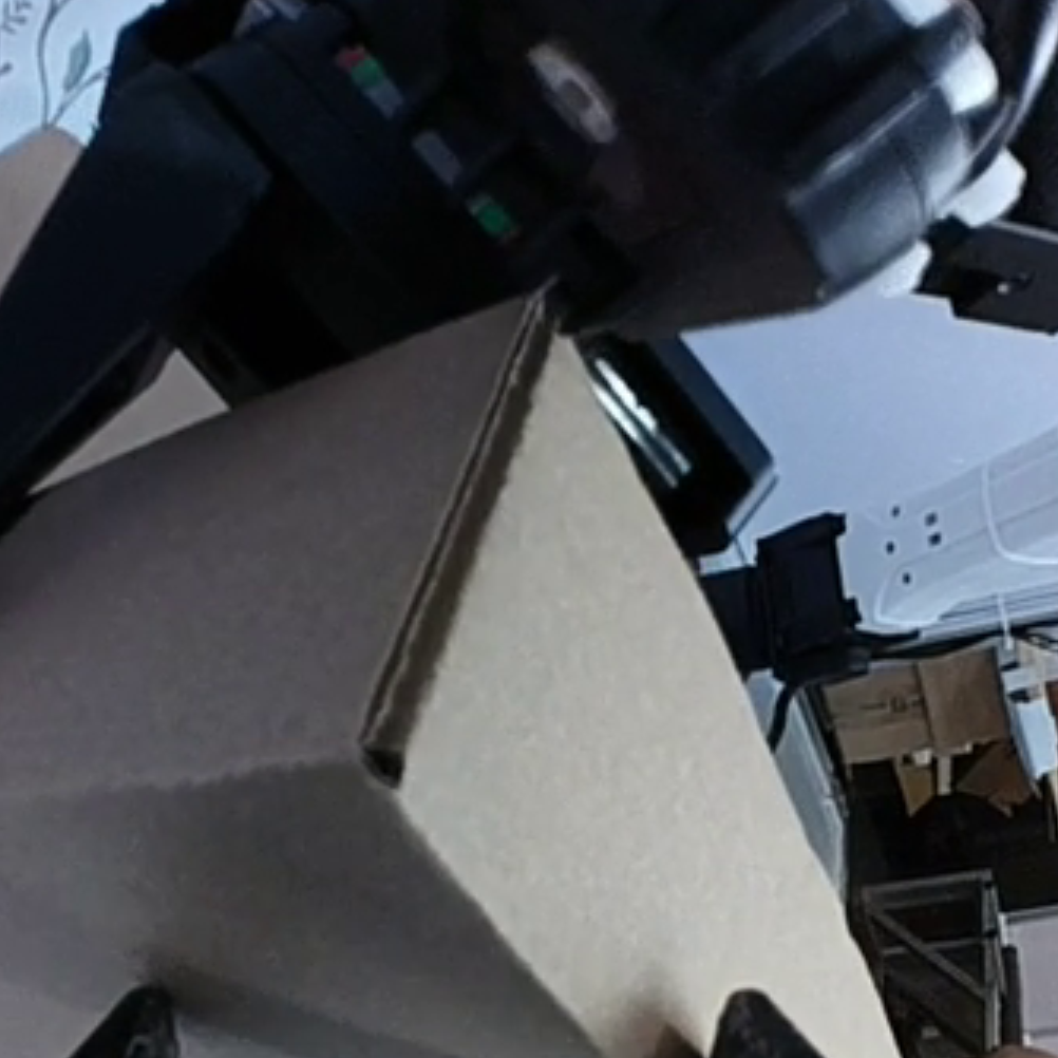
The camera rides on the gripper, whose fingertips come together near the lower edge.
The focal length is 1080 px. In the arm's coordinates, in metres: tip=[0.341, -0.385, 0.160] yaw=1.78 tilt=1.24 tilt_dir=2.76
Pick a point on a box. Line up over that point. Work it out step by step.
Box: at (337, 717)
Spot straight below the gripper: (448, 1051)
Gap right in the picture ≈ -0.037 m
Gap up in the picture ≈ 0.023 m
Picture right, in the arm's axes = (cos(yaw), sin(yaw)) = (cos(1.78), sin(1.78)) = (-0.208, 0.978)
Picture up, in the arm's axes = (-sin(yaw), cos(yaw)) = (-0.978, -0.208)
Move = gap right * picture right + gap up * picture up = -0.037 * (-0.208, 0.978) + 0.023 * (-0.978, -0.208) = (-0.015, -0.041) m
New position = tip + move = (0.341, -0.385) + (-0.015, -0.041) = (0.326, -0.426) m
Distance to move = sqrt((-0.015)^2 + (-0.041)^2) = 0.044 m
Already lined up (within 0.02 m)? 0.044 >= 0.02, so no
